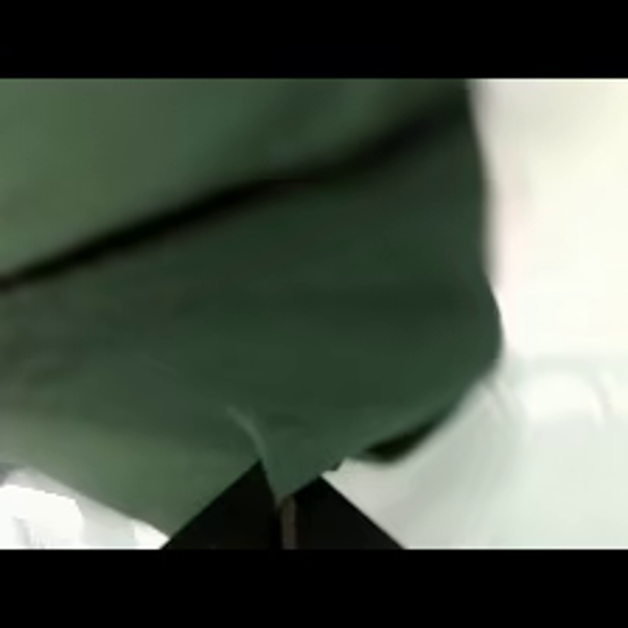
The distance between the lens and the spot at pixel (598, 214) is 0.200 meters.
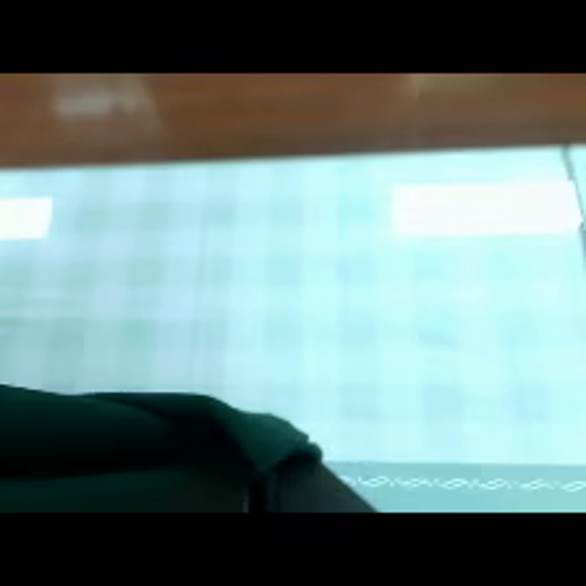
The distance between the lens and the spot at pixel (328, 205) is 0.717 meters.
